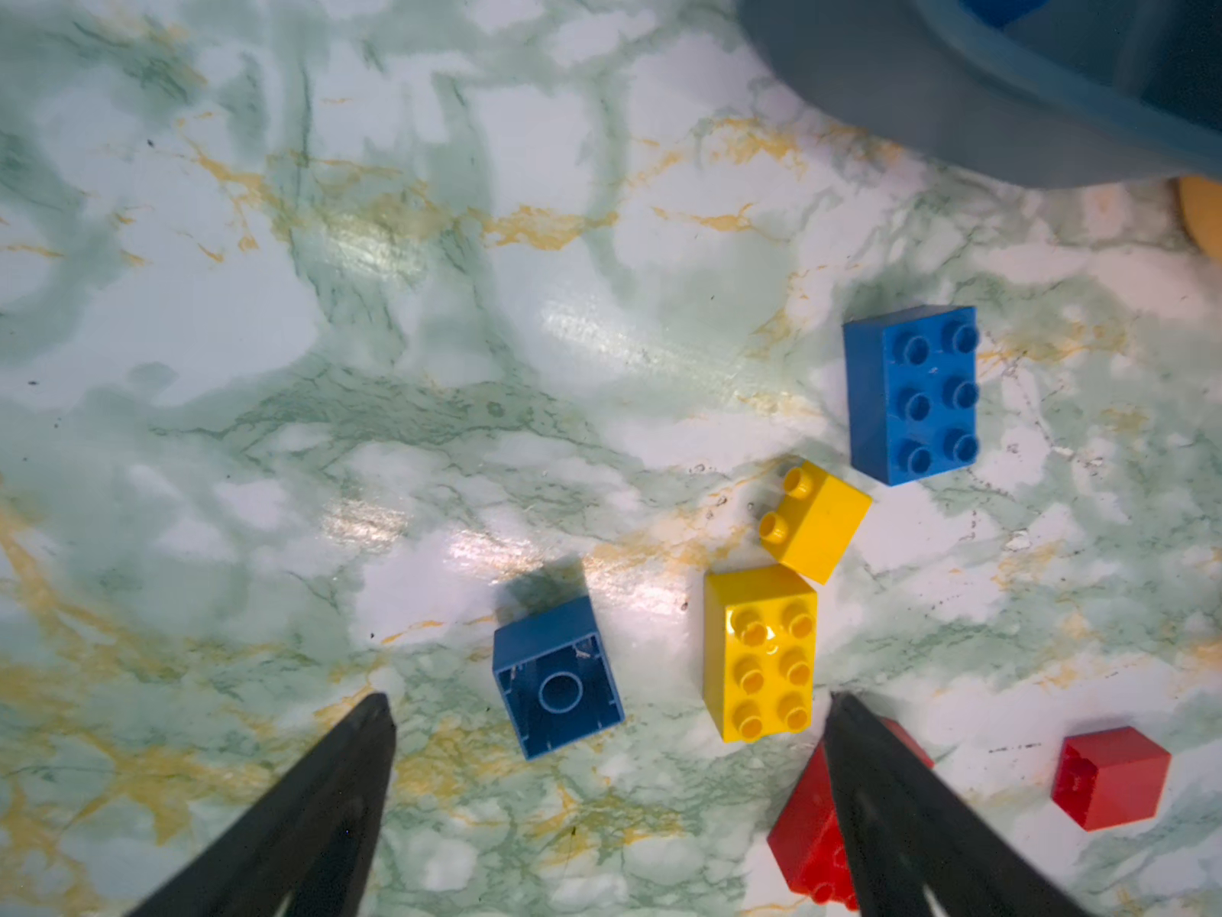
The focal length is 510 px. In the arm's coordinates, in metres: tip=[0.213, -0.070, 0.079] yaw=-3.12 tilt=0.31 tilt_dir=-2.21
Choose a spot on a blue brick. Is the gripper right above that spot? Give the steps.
Blue brick: at (551, 666)
Going straight down, the gripper lands at: (551, 541)
Error right in the picture ≈ -0.003 m
Error up in the picture ≈ -0.031 m
Picture right, in the arm's axes = (cos(yaw), sin(yaw)) = (cos(-3.12), sin(-3.12)) = (-1.000, -0.022)
Picture up, in the arm's axes = (-sin(yaw), cos(yaw)) = (0.022, -1.000)
Move = error right × picture right + error up × picture up = -0.003 × (-1.000, -0.022) + (-0.031) × (0.022, -1.000) = (0.002, 0.031) m
New position = tip + move = (0.213, -0.070) + (0.002, 0.031) = (0.215, -0.039) m
Distance to move = √(0.002² + 0.031²) = 0.031 m
Lined up (within 0.02 m)? 0.031 ≥ 0.02, so no
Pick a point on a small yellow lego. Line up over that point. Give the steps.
Small yellow lego: at (760, 603)
Going straight down, the gripper lands at: (551, 541)
Error right in the picture ≈ 0.065 m
Error up in the picture ≈ -0.017 m
Picture right, in the arm's axes = (cos(yaw), sin(yaw)) = (cos(-3.12), sin(-3.12)) = (-1.000, -0.022)
Picture up, in the arm's axes = (-sin(yaw), cos(yaw)) = (0.022, -1.000)
Move = error right × picture right + error up × picture up = 0.065 × (-1.000, -0.022) + (-0.017) × (0.022, -1.000) = (-0.065, 0.016) m
New position = tip + move = (0.213, -0.070) + (-0.065, 0.016) = (0.148, -0.054) m
Distance to move = √((-0.065)² + 0.016²) = 0.067 m
Lined up to begin with (within 0.02 m)? 0.067 ≥ 0.02, so no
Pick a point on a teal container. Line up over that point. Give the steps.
Teal container: at (1060, 93)
Going straight down, the gripper lands at: (551, 541)
Error right in the picture ≈ 0.088 m
Error up in the picture ≈ 0.105 m
Picture right, in the arm's axes = (cos(yaw), sin(yaw)) = (cos(-3.12), sin(-3.12)) = (-1.000, -0.022)
Picture up, in the arm's axes = (-sin(yaw), cos(yaw)) = (0.022, -1.000)
Move = error right × picture right + error up × picture up = 0.088 × (-1.000, -0.022) + 0.105 × (0.022, -1.000) = (-0.086, -0.107) m
New position = tip + move = (0.213, -0.070) + (-0.086, -0.107) = (0.127, -0.177) m
Distance to move = √((-0.086)² + (-0.107)²) = 0.137 m
Lined up to begin with (within 0.02 m)? 0.137 ≥ 0.02, so no
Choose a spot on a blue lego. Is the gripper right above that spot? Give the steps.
Blue lego: at (913, 348)
Going straight down, the gripper lands at: (551, 541)
Error right in the picture ≈ 0.107 m
Error up in the picture ≈ 0.058 m
Picture right, in the arm's axes = (cos(yaw), sin(yaw)) = (cos(-3.12), sin(-3.12)) = (-1.000, -0.022)
Picture up, in the arm's axes = (-sin(yaw), cos(yaw)) = (0.022, -1.000)
Move = error right × picture right + error up × picture up = 0.107 × (-1.000, -0.022) + 0.058 × (0.022, -1.000) = (-0.106, -0.060) m
New position = tip + move = (0.213, -0.070) + (-0.106, -0.060) = (0.107, -0.130) m
Distance to move = √((-0.106)² + (-0.060)²) = 0.122 m
Lined up (within 0.02 m)? 0.122 ≥ 0.02, so no
